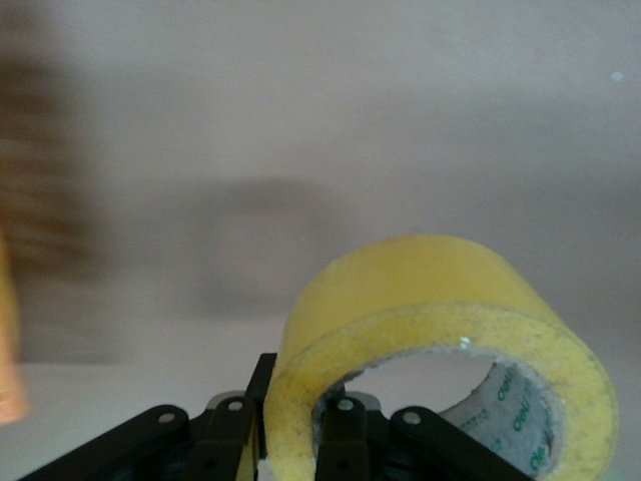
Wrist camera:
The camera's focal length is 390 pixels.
* **depth to the spot at pixel x=307, y=79 (centimetres):** 25
* **depth to the spot at pixel x=490, y=287 (centimetres):** 11
* **depth to the spot at pixel x=382, y=22 (centimetres):** 24
* **depth to the spot at pixel x=328, y=88 (centimetres):** 25
* **depth to the spot at pixel x=579, y=326 (centimetres):** 35
